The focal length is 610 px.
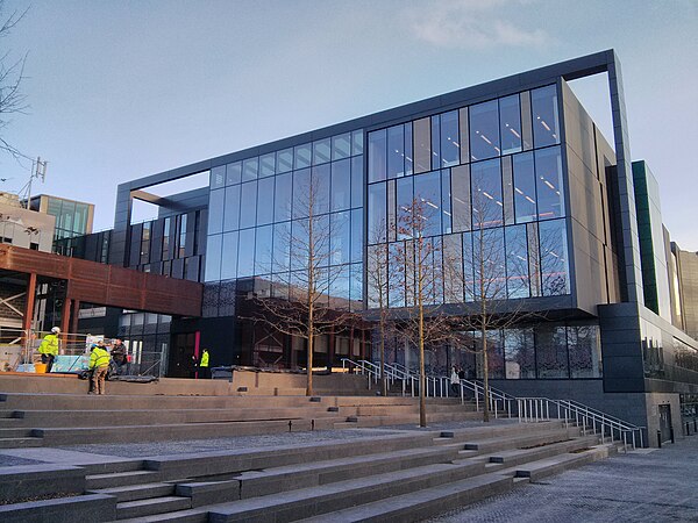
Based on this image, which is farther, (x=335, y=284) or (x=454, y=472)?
(x=335, y=284)

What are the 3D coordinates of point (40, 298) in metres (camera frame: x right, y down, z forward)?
(-17.79, 2.11, 34.97)

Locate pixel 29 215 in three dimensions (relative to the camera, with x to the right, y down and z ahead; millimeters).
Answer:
(-25062, -3606, 47656)

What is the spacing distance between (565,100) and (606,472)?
19423 millimetres

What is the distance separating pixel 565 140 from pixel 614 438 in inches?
546

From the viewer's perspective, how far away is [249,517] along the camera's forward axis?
24.2 feet

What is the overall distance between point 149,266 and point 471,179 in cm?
2797

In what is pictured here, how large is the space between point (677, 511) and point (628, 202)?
22.7m

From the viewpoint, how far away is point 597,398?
2830 cm

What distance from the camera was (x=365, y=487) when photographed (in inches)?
374

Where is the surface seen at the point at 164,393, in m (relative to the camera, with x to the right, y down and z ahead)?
(-5.69, 4.07, 18.73)

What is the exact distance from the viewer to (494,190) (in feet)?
99.2

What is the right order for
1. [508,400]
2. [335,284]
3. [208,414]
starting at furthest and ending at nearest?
[335,284] → [508,400] → [208,414]

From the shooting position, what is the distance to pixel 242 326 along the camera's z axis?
3775cm

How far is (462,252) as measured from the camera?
30375 millimetres

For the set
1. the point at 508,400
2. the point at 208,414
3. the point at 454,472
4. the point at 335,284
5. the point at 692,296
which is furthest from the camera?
the point at 692,296

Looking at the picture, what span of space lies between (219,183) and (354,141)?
11.0 metres

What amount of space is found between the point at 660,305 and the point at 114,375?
36976 mm

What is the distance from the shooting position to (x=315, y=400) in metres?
19.2

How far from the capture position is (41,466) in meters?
7.09

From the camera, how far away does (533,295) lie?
28.1m

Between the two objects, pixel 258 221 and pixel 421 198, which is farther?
pixel 258 221

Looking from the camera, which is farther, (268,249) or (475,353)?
(268,249)
